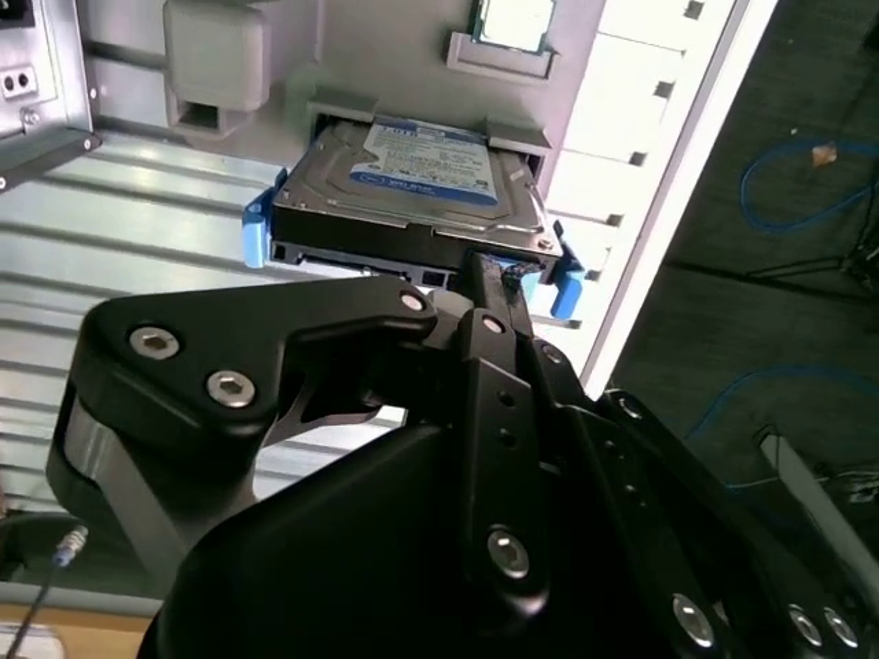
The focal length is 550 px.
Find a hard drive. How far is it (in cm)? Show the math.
Position in the image: (392, 195)
Endpoints: (288, 181), (549, 223)
Apparent size = √((549 - 288)² + (223 - 181)²) = 264 px
Physical size ≈ 9.8 cm
Distance from the camera = focal length × physical size / apparent size = 550 × 9.8 / 264 = 20.4 cm
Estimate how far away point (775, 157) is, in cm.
112.9
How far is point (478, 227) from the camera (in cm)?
19.1
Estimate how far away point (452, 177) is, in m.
0.228
